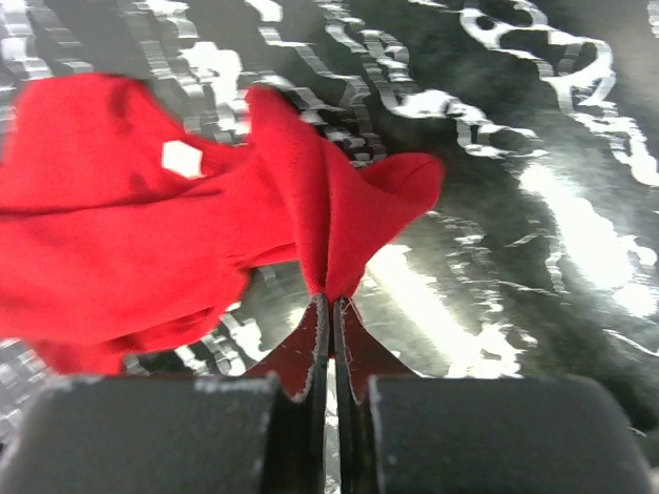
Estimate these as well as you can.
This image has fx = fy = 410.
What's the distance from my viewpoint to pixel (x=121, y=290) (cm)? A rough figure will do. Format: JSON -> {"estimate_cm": 35}
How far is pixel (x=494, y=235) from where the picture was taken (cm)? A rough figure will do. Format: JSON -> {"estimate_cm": 24}
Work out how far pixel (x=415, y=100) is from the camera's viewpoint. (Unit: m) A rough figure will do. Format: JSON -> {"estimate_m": 0.23}
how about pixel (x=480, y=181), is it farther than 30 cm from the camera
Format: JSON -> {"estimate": false}
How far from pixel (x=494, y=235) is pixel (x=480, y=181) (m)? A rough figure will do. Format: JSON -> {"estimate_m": 0.03}
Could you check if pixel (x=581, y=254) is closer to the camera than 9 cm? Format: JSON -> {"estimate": false}
